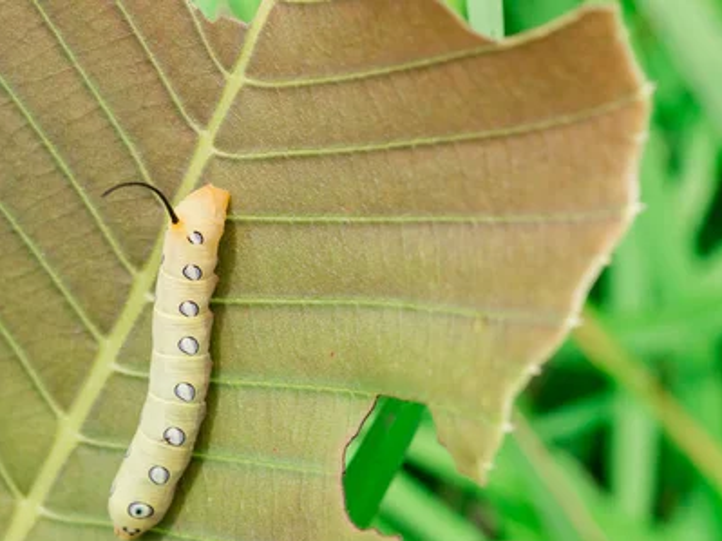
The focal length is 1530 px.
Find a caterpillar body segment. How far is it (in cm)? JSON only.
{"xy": [172, 364], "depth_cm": 27.7}
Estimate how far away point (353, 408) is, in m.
0.275
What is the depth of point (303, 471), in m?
0.279
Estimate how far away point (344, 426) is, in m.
0.276
